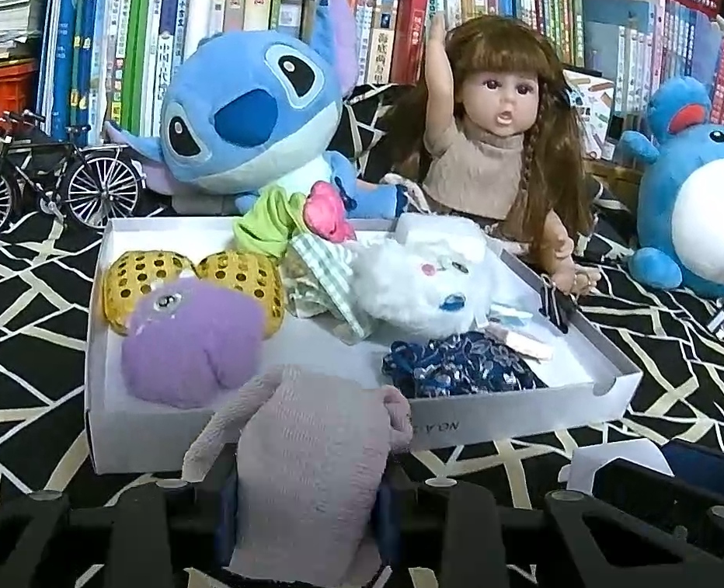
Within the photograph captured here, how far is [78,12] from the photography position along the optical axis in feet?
1.370

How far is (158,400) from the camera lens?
27.0 centimetres

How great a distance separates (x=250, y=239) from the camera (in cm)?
38.5

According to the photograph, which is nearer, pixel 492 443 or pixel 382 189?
pixel 492 443

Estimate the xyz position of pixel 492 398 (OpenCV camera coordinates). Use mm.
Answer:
(64, 50, 275)

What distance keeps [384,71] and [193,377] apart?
16.02 inches

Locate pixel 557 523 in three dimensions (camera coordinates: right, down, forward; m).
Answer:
(0.032, 0.036, 0.084)

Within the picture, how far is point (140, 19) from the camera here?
1.505ft

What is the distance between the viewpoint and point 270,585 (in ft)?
0.648

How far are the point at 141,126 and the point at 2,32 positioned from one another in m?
0.162

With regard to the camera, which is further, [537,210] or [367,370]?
[537,210]

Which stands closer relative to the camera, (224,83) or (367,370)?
(367,370)

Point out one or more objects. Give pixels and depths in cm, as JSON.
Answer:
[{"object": "fluffy white toy", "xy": [422, 287], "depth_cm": 30.7}, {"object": "pale pink cloth", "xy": [306, 458], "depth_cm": 11.5}, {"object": "purple plush", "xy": [189, 349], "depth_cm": 27.7}, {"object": "dark blue patterned fabric", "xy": [457, 365], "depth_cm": 30.2}, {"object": "white box", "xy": [508, 423], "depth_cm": 29.0}]

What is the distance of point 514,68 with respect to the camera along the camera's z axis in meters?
0.449

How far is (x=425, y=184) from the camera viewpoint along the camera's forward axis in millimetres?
533

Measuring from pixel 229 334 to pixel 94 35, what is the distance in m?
0.327

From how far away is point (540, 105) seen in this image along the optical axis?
0.482 m

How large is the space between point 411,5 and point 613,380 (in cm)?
39.9
